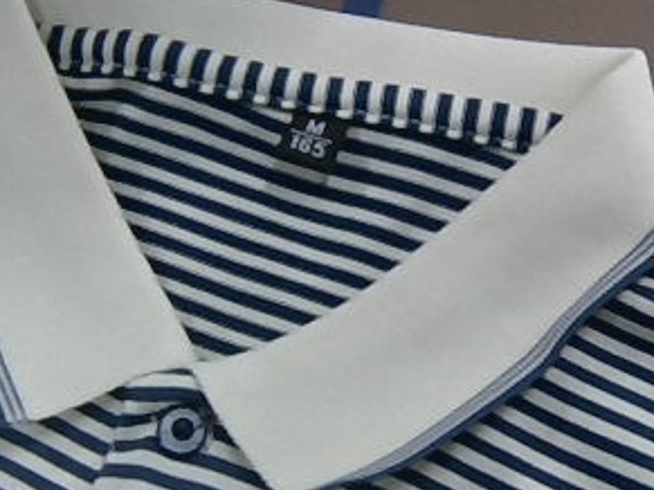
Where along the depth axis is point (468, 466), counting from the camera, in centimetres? That's 22.4 centimetres.
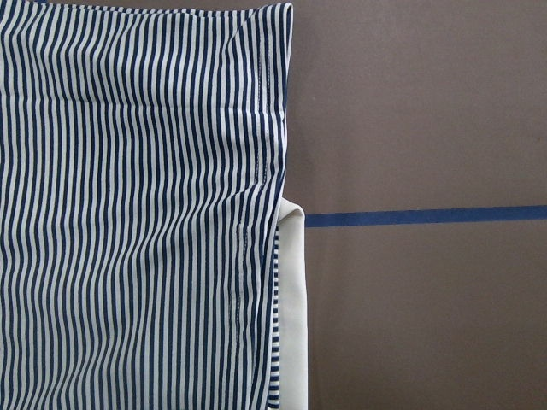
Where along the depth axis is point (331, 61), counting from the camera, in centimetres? That's 28.8 centimetres.
